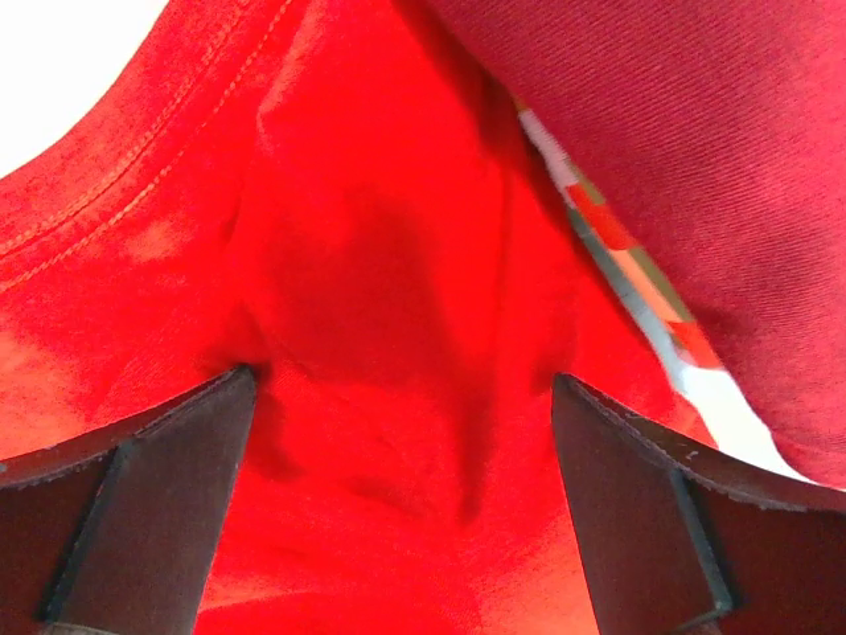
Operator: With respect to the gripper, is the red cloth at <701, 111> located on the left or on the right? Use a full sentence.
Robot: With respect to the fingers, the red cloth at <701, 111> is located on the right.
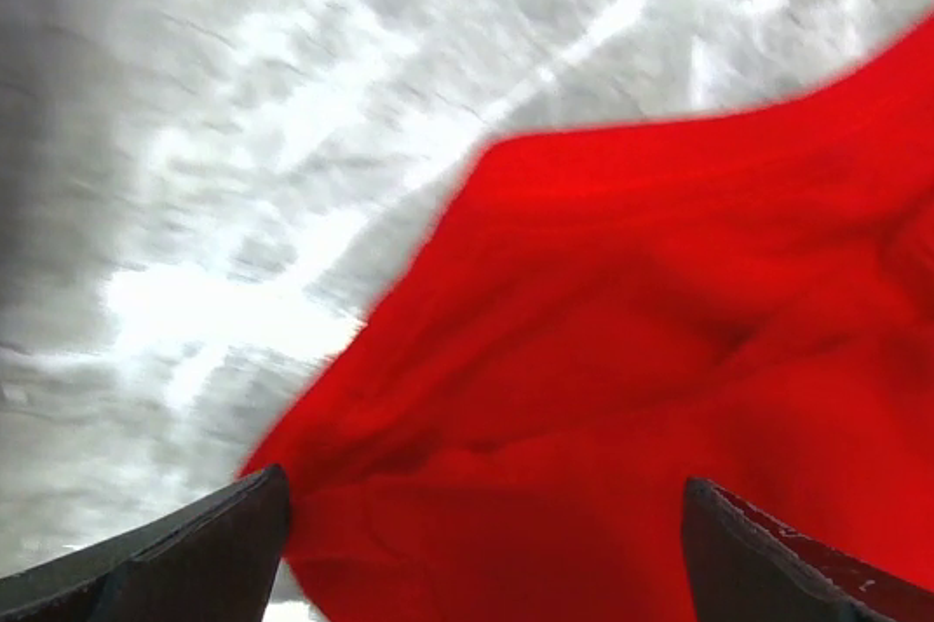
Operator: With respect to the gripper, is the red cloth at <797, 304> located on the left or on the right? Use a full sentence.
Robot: With respect to the fingers, the red cloth at <797, 304> is located on the right.
